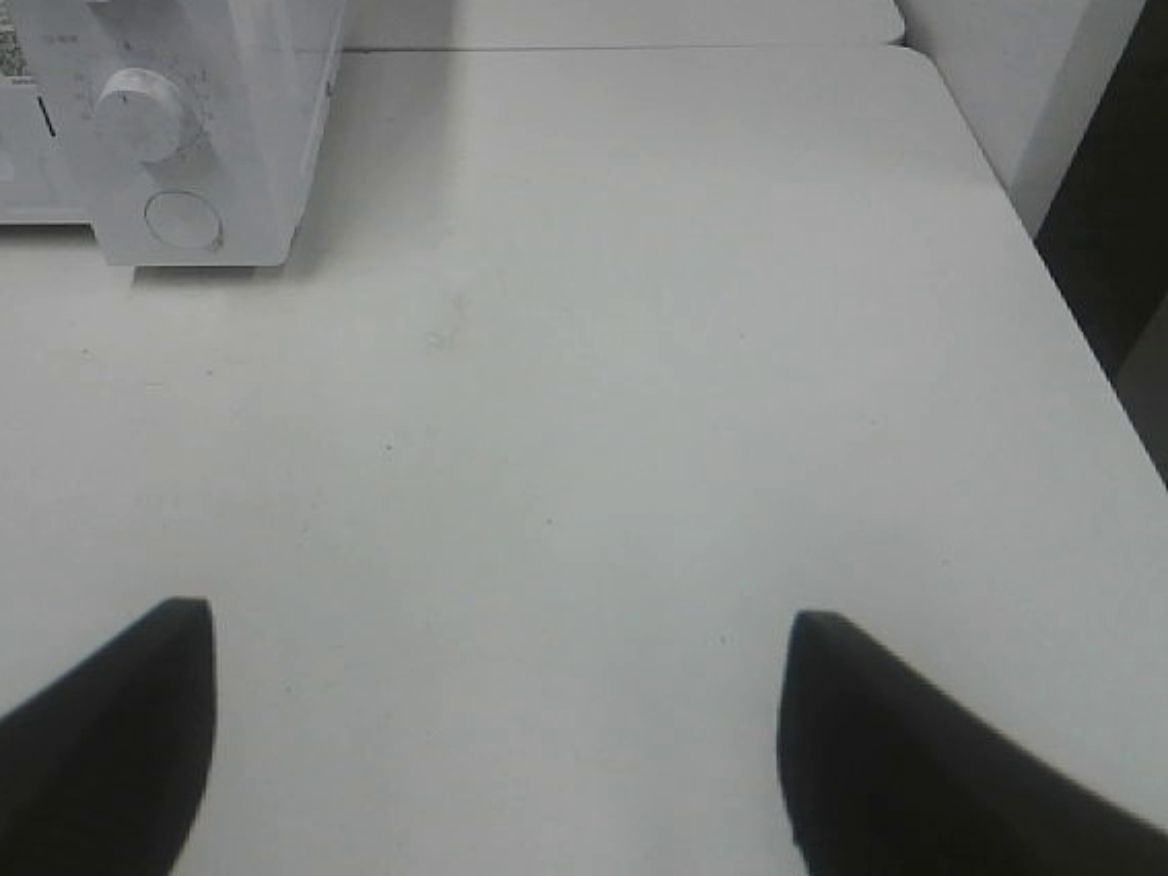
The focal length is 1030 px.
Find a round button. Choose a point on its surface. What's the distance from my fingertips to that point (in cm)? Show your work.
Where the fingertips would meet: pixel (511, 677), depth ≈ 12.0 cm
Round button: pixel (182, 219), depth ≈ 49.3 cm
Ahead = object depth - fingertip depth = 49.3 - 12.0 = 37.3 cm
Right of the fingertips ≈ -15.6 cm
Down from the fingertips ≈ -12.2 cm
Straight-line distance = sqrt(ahead^2 + right^2 + down^2) = sqrt(37.3^2 + (-15.6)^2 + (-12.2)^2) = 42.2 cm
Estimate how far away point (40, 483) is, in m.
0.44
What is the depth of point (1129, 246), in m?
0.63
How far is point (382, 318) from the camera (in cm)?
50.3
